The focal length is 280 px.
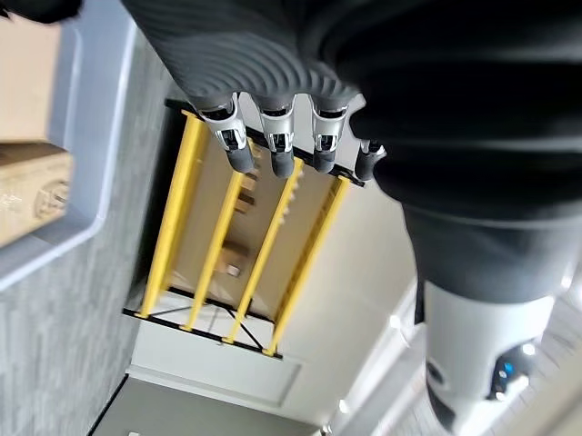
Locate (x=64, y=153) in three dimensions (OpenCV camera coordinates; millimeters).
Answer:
(-392, -137, 480)

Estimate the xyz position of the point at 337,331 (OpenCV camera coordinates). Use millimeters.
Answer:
(301, 718, 2113)

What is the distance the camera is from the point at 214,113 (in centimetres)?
13.3

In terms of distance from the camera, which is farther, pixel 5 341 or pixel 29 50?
pixel 5 341

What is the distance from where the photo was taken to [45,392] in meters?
1.231

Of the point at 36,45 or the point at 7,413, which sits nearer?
the point at 36,45

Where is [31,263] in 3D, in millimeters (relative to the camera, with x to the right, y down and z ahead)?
(-408, 44, 438)

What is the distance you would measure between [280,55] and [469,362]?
0.312 ft

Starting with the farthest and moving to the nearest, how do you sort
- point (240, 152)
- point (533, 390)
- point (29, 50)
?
1. point (533, 390)
2. point (29, 50)
3. point (240, 152)

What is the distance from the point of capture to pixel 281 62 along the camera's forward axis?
0.267ft

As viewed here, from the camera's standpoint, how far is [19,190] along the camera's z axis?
1.356 ft

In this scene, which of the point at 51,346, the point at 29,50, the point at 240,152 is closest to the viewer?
the point at 240,152

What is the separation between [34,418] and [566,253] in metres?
1.815

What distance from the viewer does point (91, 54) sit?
1.538 feet

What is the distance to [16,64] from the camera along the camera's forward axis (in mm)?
384

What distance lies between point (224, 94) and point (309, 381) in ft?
8.105

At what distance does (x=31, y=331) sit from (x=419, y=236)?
145.3cm

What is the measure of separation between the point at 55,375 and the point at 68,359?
0.081 meters

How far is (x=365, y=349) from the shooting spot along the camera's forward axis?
2.165 metres

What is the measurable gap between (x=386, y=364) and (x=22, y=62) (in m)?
2.435

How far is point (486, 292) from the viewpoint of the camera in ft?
0.210

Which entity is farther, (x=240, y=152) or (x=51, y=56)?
(x=51, y=56)

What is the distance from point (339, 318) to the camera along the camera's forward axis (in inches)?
81.62
